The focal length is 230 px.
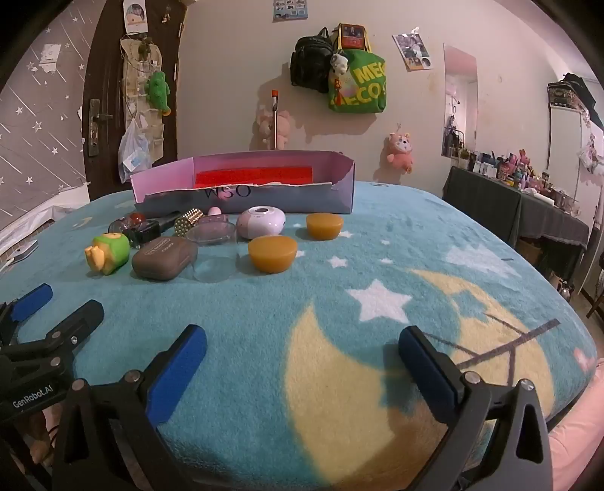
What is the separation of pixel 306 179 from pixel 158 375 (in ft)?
1.442

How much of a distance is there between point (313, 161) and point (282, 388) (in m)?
0.448

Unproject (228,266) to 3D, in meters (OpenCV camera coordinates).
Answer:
(-0.053, 0.003, 0.160)

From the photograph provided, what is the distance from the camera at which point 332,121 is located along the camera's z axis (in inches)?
46.19

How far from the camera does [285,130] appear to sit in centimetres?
115.0

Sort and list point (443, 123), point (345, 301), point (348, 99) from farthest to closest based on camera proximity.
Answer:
point (443, 123)
point (348, 99)
point (345, 301)

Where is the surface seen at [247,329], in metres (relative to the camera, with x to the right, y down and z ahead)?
(-0.030, 0.037, 0.120)

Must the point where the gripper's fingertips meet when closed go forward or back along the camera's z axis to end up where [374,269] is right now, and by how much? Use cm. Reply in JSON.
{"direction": "forward", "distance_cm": 4.6}

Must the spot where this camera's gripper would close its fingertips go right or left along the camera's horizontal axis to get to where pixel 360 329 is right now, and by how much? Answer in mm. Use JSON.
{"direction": "right", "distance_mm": 31}

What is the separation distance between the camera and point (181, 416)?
7.2 centimetres

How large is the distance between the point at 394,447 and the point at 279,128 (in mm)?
1348

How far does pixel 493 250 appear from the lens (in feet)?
0.694

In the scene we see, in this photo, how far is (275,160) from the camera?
44.9 centimetres

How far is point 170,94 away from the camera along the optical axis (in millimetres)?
1002

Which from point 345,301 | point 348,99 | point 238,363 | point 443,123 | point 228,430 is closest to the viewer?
point 228,430

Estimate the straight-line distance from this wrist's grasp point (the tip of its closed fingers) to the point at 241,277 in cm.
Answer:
6.3

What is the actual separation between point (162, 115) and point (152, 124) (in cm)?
12.5

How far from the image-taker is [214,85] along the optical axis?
1048 millimetres

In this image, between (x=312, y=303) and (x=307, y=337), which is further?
(x=312, y=303)

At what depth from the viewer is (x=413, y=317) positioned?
12.7 centimetres

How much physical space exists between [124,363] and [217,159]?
45.9cm

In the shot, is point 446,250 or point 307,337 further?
point 446,250

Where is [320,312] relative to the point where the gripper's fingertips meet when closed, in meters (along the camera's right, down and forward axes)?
(0.009, -0.007, 0.005)

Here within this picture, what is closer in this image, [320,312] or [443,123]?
[320,312]

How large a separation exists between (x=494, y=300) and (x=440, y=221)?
0.181 meters

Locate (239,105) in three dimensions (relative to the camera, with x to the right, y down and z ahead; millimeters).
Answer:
(-378, -945, 1130)

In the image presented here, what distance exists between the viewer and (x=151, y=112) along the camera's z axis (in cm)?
84.2
